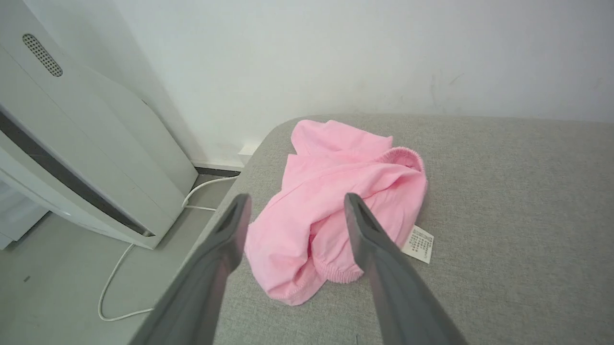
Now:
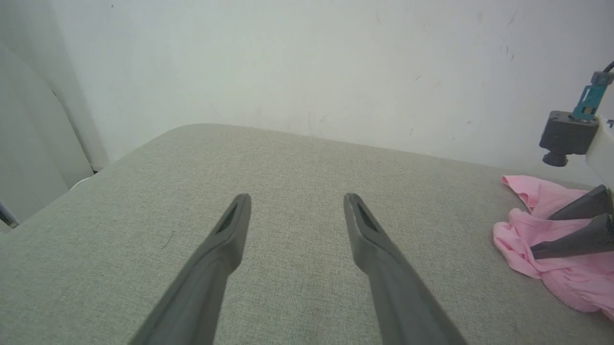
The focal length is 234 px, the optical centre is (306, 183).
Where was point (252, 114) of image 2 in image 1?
[352, 90]
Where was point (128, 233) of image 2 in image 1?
[299, 330]
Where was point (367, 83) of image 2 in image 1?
[532, 20]
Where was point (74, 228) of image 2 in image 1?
[232, 315]
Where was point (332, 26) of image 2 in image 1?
out of view
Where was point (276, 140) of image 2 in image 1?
[413, 136]
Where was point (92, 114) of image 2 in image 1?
[182, 116]
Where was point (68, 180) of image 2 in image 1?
[178, 181]
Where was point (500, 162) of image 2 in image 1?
out of view
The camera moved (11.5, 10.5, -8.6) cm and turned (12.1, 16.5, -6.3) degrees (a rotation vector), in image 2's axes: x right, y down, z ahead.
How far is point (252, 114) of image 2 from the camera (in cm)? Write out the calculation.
Match in image 1: (352, 90)
Lens distortion: small
Corrected for the turn = (352, 90) rotated by (-12.1, -16.5, 6.3) degrees = (290, 146)
Parallax in x = 290 - 252 = 38 px
Pixels from centre = 290 - 306 = -16 px
Depth = (focal length · move right - pixels from centre · move ahead) / parallax = (234 · 11.5 - (-16) · (-8.6)) / 38 = (2691 - 137.6) / 38 = 2553.4 / 38 = 67.2 cm
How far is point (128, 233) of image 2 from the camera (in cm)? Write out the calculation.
Match in image 1: (299, 330)
Lens distortion: small
Corrected for the turn = (299, 330) rotated by (-12.1, -16.5, 6.3) degrees = (196, 419)
Parallax in y = 419 - 233 = 186 px
Pixels from centre = 419 - 183 = 236 px
Depth = (focal length · move down - pixels from centre · move ahead) / parallax = (234 · 10.5 - 236 · (-8.6)) / 186 = (2457 - (-2029.6)) / 186 = 4486.6 / 186 = 24.1 cm
